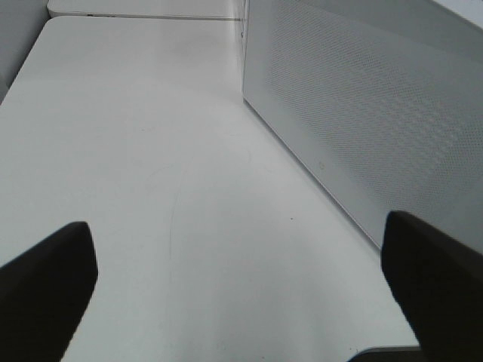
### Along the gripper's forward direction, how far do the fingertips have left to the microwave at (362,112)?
roughly 23.1 cm

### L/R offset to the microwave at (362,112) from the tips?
11.5 cm right

